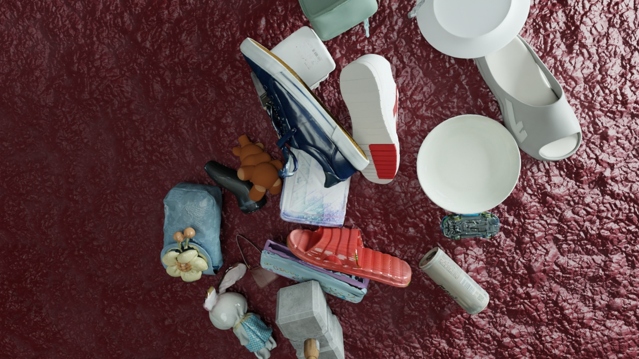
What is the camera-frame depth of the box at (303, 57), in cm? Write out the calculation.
Edges: (287, 36), (327, 77)
Actual size across the line of sight ≈ 10.8 cm
Size in pixels = sqrt((327 - 287)^2 + (77 - 36)^2) = 57 px
Focal length ≈ 460 px
Depth = focal length * actual size / size in pixels = 460 * 10.8 / 57 = 87.2 cm
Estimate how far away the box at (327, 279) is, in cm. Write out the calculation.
Edges: (262, 251), (365, 294)
Actual size across the line of sight ≈ 21.8 cm
Size in pixels = sqrt((365 - 262)^2 + (294 - 251)^2) = 112 px
Depth = focal length * actual size / size in pixels = 460 * 21.8 / 112 = 89.5 cm
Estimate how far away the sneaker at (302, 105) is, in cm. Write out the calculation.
Edges: (240, 44), (351, 175)
Actual size across the line of sight ≈ 29.2 cm
Size in pixels = sqrt((351 - 240)^2 + (175 - 44)^2) = 172 px
Depth = focal length * actual size / size in pixels = 460 * 29.2 / 172 = 78.1 cm
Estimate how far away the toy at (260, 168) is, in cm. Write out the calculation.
Edges: (257, 142), (257, 201)
Actual size across the line of sight ≈ 11.3 cm
Size in pixels = 201 - 142 = 59 px
Depth = focal length * actual size / size in pixels = 460 * 11.3 / 59 = 88.1 cm
